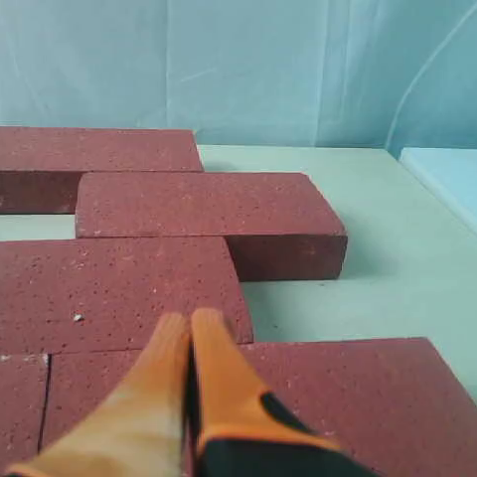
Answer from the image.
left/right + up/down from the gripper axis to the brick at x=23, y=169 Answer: 16.4 centimeters to the left and 5.2 centimeters down
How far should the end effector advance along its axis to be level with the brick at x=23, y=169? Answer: 36.7 centimeters
